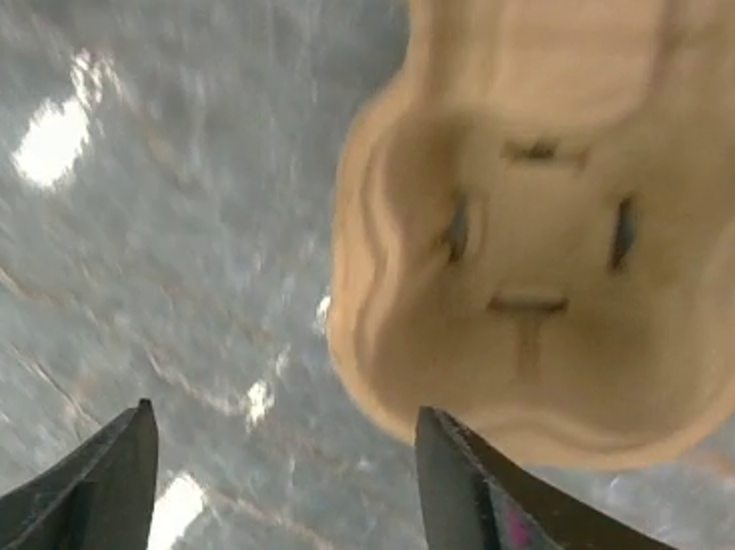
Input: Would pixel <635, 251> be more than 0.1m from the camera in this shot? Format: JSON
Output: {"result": true}
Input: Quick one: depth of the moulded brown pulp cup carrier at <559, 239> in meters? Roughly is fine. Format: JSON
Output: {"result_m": 0.23}
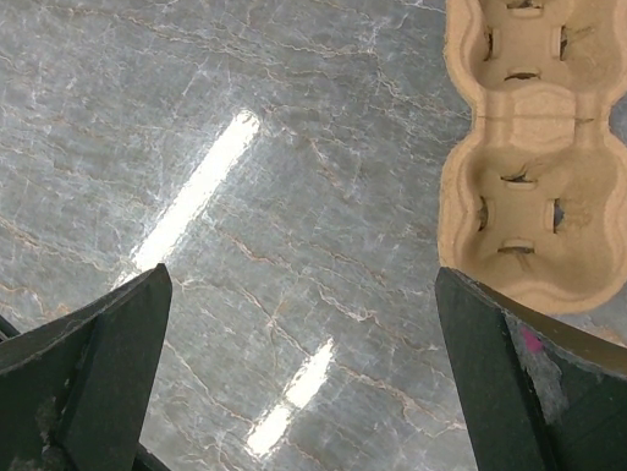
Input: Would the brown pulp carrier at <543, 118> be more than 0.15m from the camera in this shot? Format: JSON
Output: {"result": true}
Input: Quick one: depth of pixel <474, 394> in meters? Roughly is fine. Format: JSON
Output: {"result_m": 0.12}
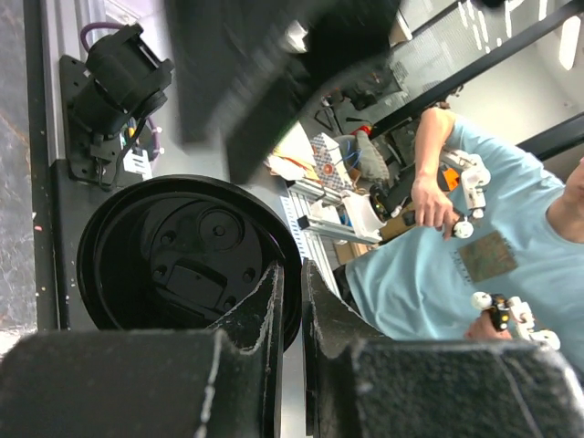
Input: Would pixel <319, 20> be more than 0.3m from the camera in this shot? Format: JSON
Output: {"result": false}
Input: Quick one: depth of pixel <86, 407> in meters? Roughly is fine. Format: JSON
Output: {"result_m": 0.03}
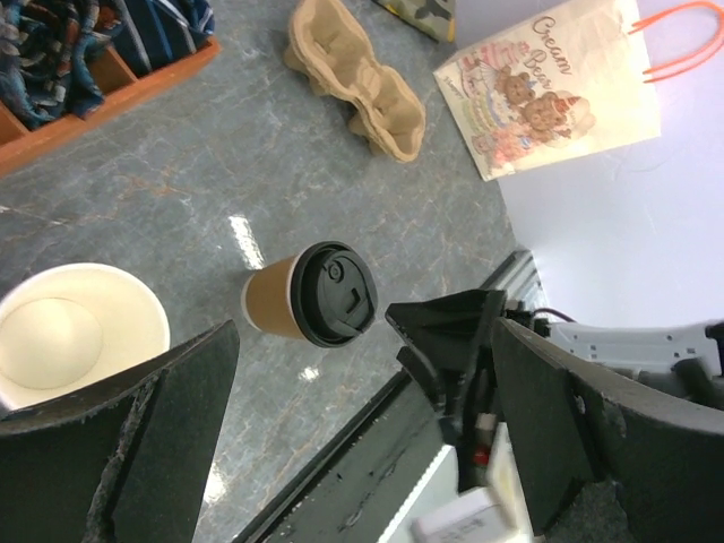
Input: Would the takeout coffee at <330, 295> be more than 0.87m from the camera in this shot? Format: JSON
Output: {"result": false}
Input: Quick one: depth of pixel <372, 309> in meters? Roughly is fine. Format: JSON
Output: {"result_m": 0.38}
